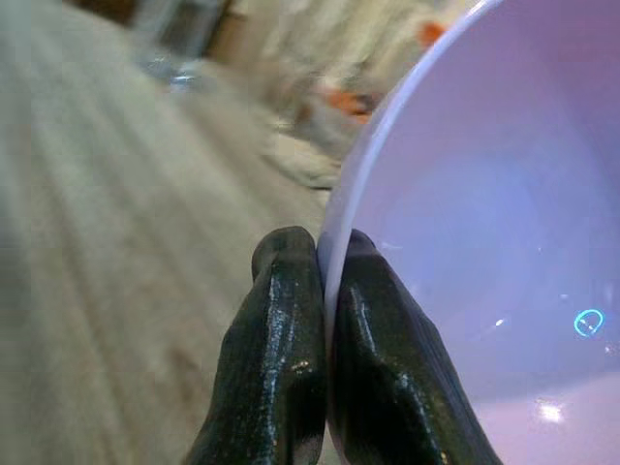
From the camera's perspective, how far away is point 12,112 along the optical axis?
0.284 metres

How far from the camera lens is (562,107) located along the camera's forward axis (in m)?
0.116

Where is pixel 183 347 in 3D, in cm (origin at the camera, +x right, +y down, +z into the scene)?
(-6.8, 6.5, 21.0)

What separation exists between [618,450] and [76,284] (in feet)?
0.800

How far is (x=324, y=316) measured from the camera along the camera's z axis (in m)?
0.065

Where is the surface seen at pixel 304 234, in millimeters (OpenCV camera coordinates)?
(-1, 2, 86)

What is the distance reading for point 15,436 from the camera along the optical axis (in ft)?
0.482

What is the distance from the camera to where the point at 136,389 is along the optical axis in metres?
0.181

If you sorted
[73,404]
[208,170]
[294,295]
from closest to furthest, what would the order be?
[294,295] → [73,404] → [208,170]

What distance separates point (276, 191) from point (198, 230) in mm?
124

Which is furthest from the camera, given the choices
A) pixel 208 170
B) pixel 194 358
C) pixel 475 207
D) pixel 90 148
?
pixel 208 170

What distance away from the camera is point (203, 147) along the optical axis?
0.392m

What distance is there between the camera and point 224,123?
1.513 feet

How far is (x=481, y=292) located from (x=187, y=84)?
47.2 centimetres

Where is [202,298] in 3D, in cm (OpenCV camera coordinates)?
(-6.7, 4.5, 24.2)

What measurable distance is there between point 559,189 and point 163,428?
7.36 inches

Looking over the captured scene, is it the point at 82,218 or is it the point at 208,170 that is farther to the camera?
the point at 208,170

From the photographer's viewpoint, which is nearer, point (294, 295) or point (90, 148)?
point (294, 295)

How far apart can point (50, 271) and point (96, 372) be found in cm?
6.4

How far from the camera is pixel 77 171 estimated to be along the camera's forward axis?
271mm

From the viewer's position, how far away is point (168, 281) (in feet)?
0.782

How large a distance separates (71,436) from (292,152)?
38.3cm

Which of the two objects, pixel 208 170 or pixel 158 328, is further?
pixel 208 170
